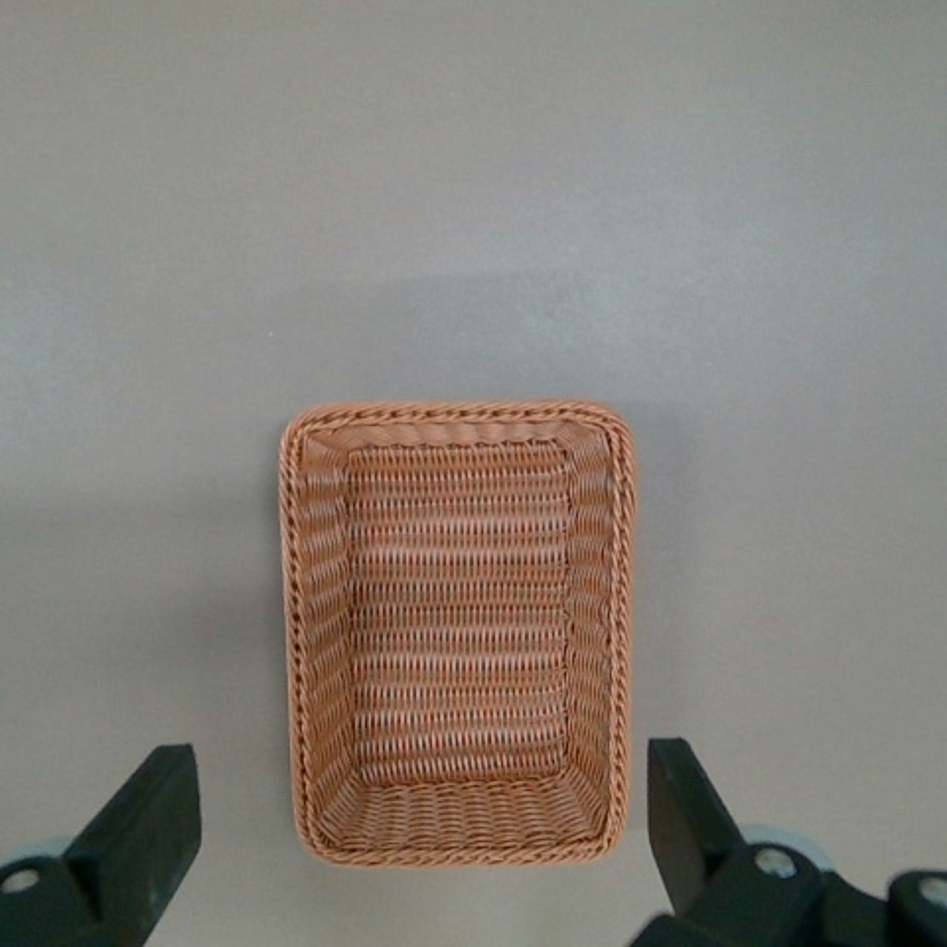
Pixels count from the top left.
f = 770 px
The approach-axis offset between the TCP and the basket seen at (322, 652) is 39.5 cm.
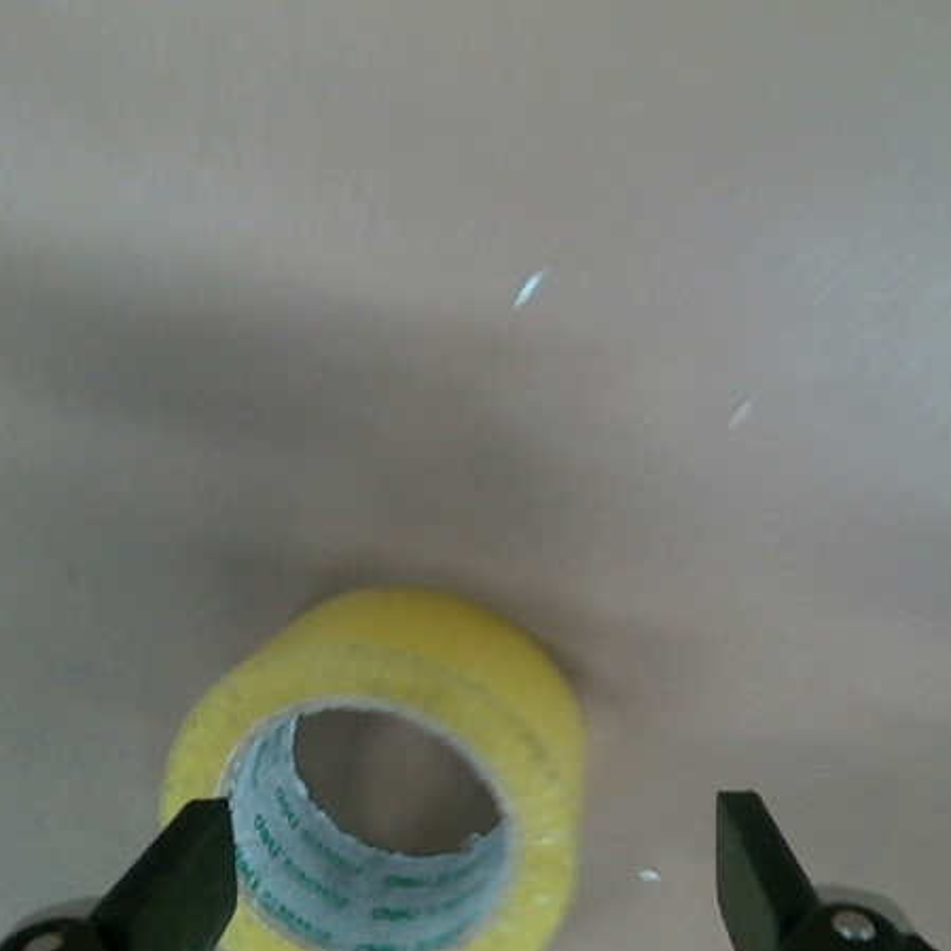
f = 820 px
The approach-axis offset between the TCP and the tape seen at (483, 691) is 3.2 cm.
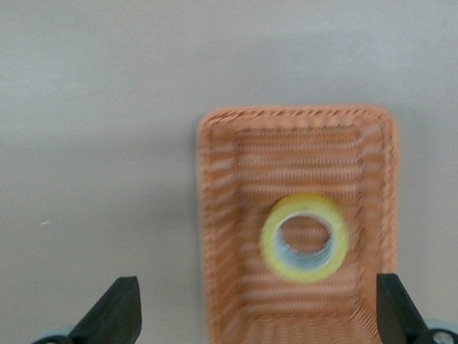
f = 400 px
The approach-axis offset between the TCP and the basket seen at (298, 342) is 35.6 cm.
